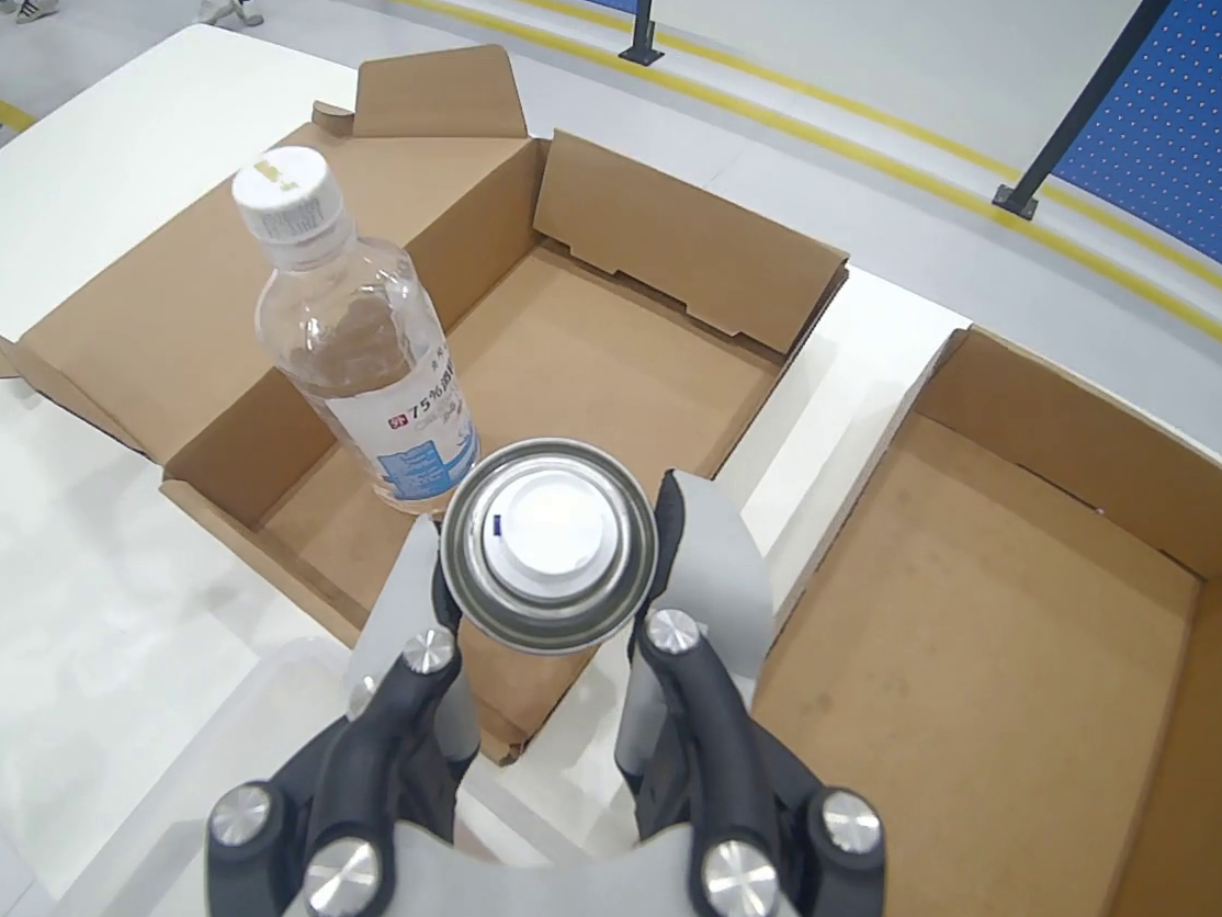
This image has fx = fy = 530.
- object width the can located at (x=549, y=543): 0.038 metres
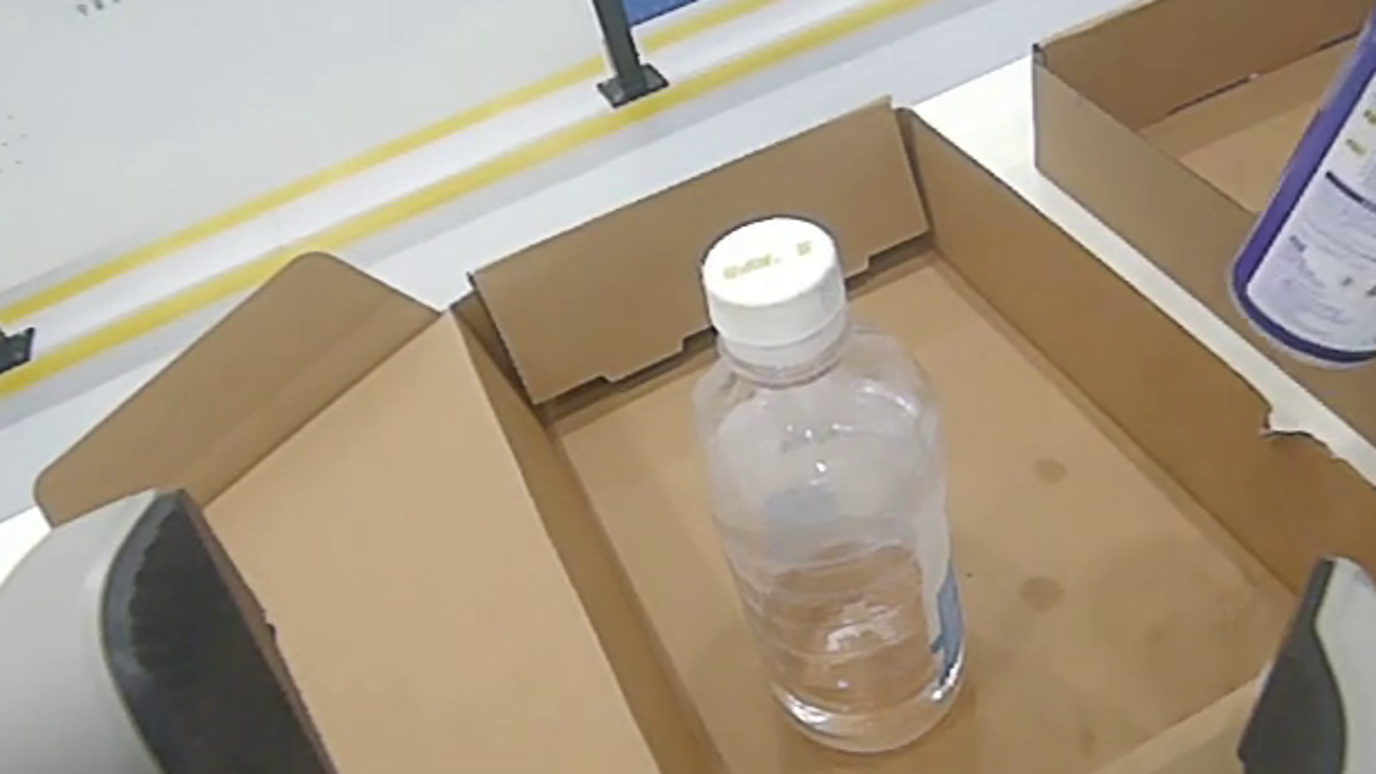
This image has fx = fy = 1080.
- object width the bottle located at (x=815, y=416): 0.058 metres
